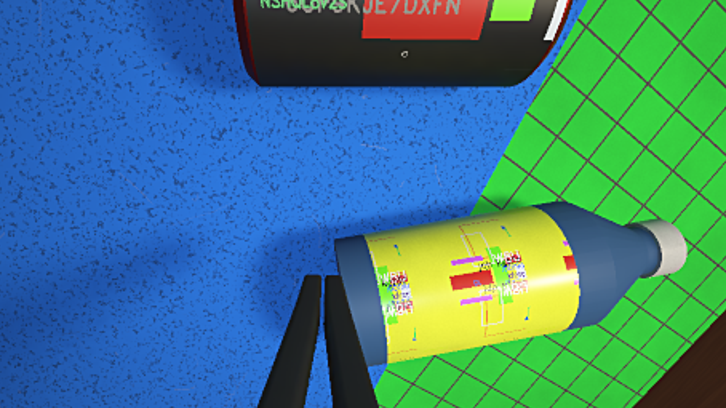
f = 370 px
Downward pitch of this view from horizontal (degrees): 76 deg
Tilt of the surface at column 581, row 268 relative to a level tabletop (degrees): 21 deg
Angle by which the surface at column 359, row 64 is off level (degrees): 56 deg
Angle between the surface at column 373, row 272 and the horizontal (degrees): 45 deg
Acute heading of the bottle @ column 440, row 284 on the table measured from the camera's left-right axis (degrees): 8 deg
